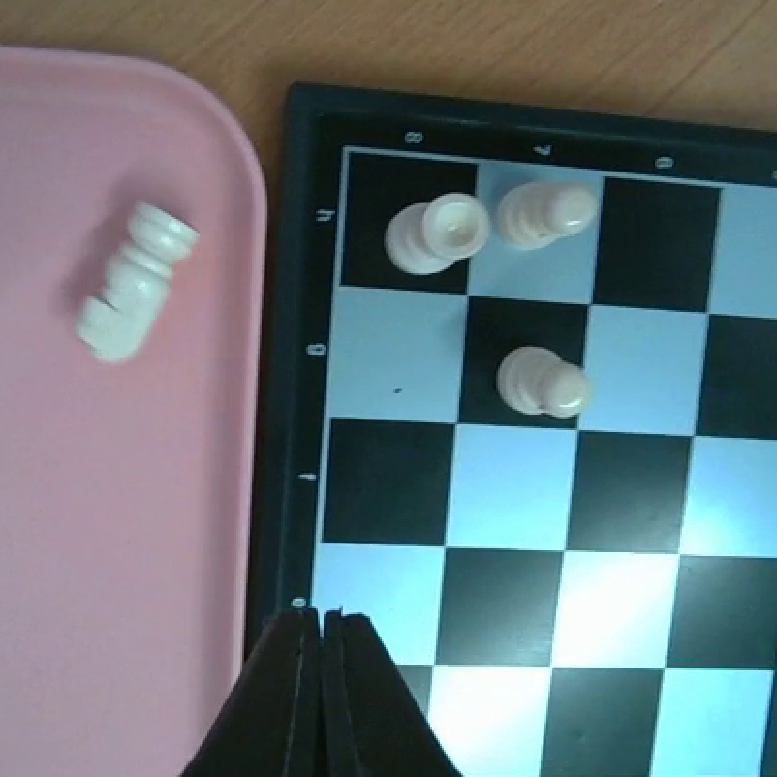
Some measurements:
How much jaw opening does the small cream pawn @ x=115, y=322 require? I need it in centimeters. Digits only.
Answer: 1.5
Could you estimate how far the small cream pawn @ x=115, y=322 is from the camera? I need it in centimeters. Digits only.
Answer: 18.3
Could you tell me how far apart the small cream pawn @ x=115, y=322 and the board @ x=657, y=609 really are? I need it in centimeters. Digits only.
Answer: 15.8
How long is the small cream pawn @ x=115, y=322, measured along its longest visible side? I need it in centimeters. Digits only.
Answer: 3.8
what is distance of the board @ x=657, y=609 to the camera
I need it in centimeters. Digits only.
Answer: 19.9
